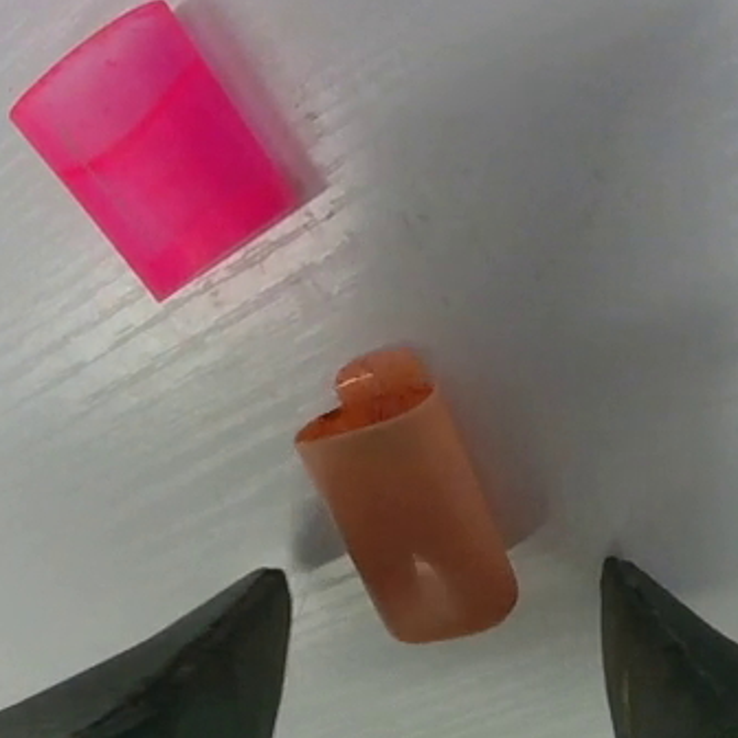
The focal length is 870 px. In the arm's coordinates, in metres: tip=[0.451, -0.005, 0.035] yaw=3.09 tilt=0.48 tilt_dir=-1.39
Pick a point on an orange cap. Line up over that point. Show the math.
Orange cap: pixel (389, 466)
Spot straight below the gripper: (444, 584)
Error right in the picture ≈ -0.004 m
Error up in the picture ≈ 0.028 m
Picture right, in the arm's axes = (cos(yaw), sin(yaw)) = (cos(3.09), sin(3.09)) = (-0.999, 0.052)
Picture up, in the arm's axes = (-sin(yaw), cos(yaw)) = (-0.052, -0.999)
Move = error right × picture right + error up × picture up = -0.004 × (-0.999, 0.052) + 0.028 × (-0.052, -0.999) = (0.003, -0.028) m
Target = tip + move = (0.451, -0.005) + (0.003, -0.028) = (0.454, -0.033) m
Length of the move = √(0.003² + (-0.028)²) = 0.028 m
Already lined up (within 0.02 m)? 0.028 ≥ 0.02, so no
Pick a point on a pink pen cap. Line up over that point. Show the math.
Pink pen cap: pixel (130, 119)
Spot straight below the gripper: (444, 584)
Error right in the picture ≈ -0.038 m
Error up in the picture ≈ 0.075 m
Picture right, in the arm's axes = (cos(yaw), sin(yaw)) = (cos(3.09), sin(3.09)) = (-0.999, 0.052)
Picture up, in the arm's axes = (-sin(yaw), cos(yaw)) = (-0.052, -0.999)
Move = error right × picture right + error up × picture up = -0.038 × (-0.999, 0.052) + 0.075 × (-0.052, -0.999) = (0.034, -0.077) m
Target = tip + move = (0.451, -0.005) + (0.034, -0.077) = (0.485, -0.082) m
Length of the move = √(0.034² + (-0.077)²) = 0.084 m
Already lined up (within 0.02 m)? 0.084 ≥ 0.02, so no
